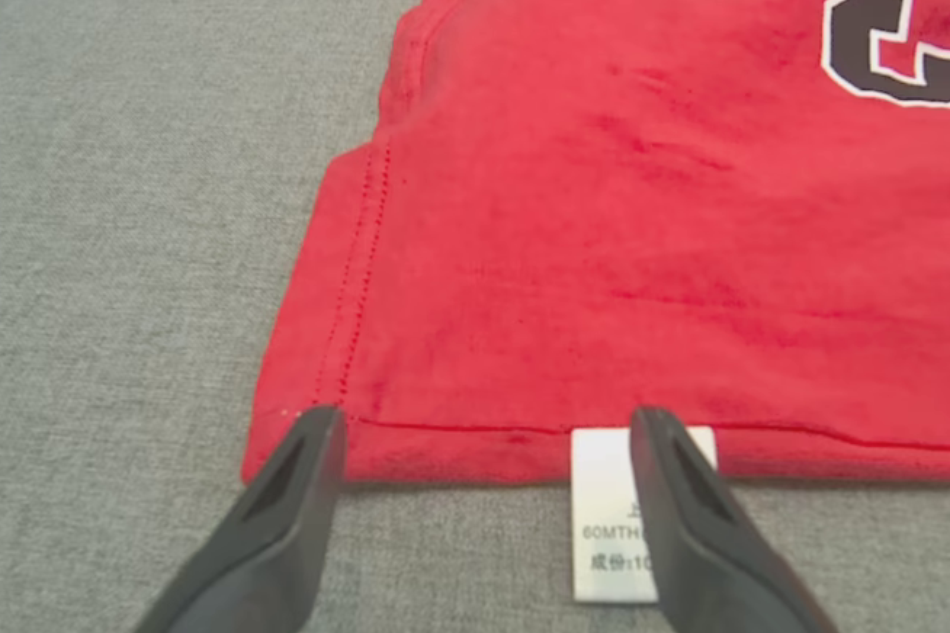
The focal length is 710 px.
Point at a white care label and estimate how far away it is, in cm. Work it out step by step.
Position in the image: (605, 508)
Endpoints: (612, 428), (614, 602)
Apparent size = √((614 - 612)² + (602 - 428)²) = 174 px
Real size ≈ 3.2 cm
Depth = focal length · real size / apparent size = 710 · 3.2 / 174 = 13.1 cm
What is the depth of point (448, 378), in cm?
14.2
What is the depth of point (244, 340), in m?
0.159
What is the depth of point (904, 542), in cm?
13.1
